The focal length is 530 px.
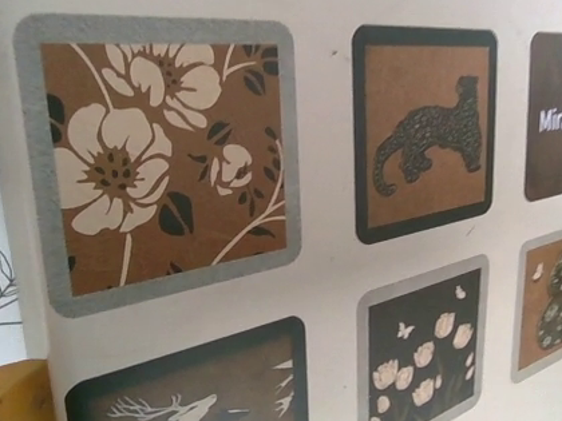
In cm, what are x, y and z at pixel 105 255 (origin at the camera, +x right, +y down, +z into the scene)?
(-2.5, 0.6, 7.5)

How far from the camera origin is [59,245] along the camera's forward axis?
7.2 centimetres

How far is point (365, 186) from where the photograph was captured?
0.10m

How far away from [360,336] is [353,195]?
0.03 metres

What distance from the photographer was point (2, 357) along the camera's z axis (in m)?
0.15

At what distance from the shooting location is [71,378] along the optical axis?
0.252ft

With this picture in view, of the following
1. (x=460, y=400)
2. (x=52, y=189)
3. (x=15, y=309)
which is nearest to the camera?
(x=52, y=189)

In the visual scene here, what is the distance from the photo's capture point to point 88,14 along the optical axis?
6.9 cm

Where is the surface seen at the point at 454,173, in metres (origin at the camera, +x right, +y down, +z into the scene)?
(0.036, -0.008, 0.109)

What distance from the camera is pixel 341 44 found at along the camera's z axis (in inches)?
3.45

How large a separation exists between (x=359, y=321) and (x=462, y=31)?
6.1 cm

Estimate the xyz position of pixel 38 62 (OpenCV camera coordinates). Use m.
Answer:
(-0.031, -0.019, 0.067)

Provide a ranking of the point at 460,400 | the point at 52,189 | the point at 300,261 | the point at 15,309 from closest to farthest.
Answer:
the point at 52,189 < the point at 300,261 < the point at 460,400 < the point at 15,309

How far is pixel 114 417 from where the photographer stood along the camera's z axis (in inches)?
3.17

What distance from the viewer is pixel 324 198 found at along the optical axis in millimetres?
92

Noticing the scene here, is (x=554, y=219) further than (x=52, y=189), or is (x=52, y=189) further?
(x=554, y=219)

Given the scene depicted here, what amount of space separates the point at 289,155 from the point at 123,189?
27mm

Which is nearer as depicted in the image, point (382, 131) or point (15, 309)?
point (382, 131)

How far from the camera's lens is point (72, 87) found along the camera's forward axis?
0.228 ft

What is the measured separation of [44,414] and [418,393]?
0.243 feet

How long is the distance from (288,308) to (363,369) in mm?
24
